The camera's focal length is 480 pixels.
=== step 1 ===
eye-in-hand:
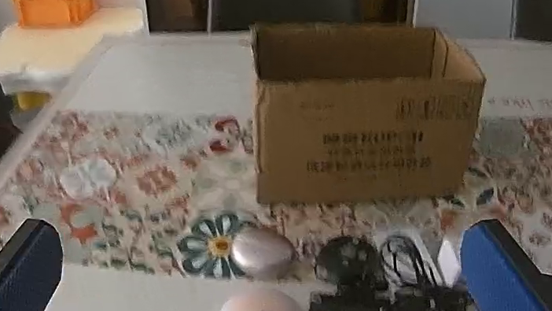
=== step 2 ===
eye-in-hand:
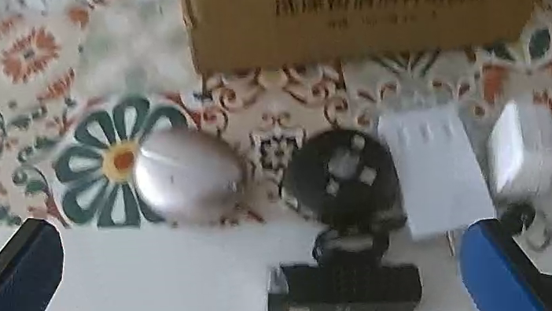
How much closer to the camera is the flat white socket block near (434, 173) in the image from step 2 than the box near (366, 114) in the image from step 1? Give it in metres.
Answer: 0.212
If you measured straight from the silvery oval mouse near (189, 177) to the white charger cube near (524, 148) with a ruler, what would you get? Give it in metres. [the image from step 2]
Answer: 0.169
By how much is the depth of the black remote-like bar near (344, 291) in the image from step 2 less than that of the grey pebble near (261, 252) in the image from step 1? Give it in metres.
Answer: 0.227
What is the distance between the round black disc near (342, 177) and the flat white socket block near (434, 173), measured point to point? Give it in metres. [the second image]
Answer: 0.052
